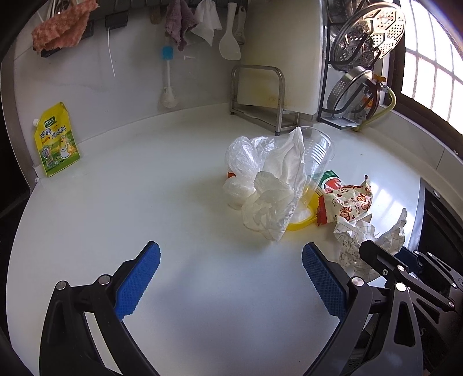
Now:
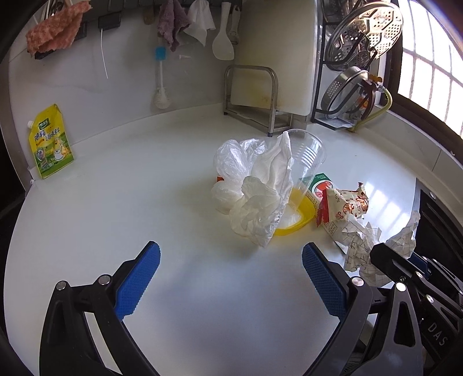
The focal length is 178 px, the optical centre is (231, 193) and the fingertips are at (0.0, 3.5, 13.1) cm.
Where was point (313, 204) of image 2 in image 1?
[322, 200]
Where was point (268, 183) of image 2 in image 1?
[281, 178]
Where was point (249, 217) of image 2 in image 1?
[261, 212]
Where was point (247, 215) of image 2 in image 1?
[259, 210]
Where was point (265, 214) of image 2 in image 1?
[278, 208]
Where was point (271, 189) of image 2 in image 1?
[285, 183]
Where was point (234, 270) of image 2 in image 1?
[242, 267]
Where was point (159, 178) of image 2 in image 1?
[168, 175]
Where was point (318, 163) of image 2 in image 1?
[327, 160]
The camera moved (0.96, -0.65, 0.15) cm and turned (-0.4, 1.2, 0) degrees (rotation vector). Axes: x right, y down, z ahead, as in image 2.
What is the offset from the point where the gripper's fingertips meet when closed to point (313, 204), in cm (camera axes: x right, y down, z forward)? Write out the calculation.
Same point in image 1: (322, 200)
Lens distortion: small
Without the rotation = (322, 200) rotated by (0.4, -1.2, 0) degrees = (317, 199)
Disparity in y = 199 - 204 = -5 px, too small to triangulate
Depth by eye ≈ 21.4 cm
Right of the camera ≈ 10.7 cm
Down from the camera ≈ 1.4 cm
Offset = (right, down, depth) - fingertips = (10.7, 1.4, 21.4) - (0.0, 3.5, 13.1) = (10.7, -2.1, 8.3) cm
Between the fingers? no
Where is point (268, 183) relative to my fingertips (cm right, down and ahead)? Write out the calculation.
Same point in image 1: (281, 178)
Lens distortion: small
Without the rotation = (281, 178) rotated by (0.4, -1.2, 0) degrees = (277, 177)
Disparity in x = 277 - 268 = 9 px, too small to triangulate
Depth by eye ≈ 16.1 cm
Right of the camera = (x - centre x) × depth / focal length = (268 - 231) × 16.1 / 178 = 3.3 cm
Down from the camera = (y - centre y) × depth / focal length = (183 - 193) × 16.1 / 178 = -0.9 cm
Offset = (right, down, depth) - fingertips = (3.3, -0.9, 16.1) - (0.0, 3.5, 13.1) = (3.3, -4.4, 3.0) cm
Between the fingers? no
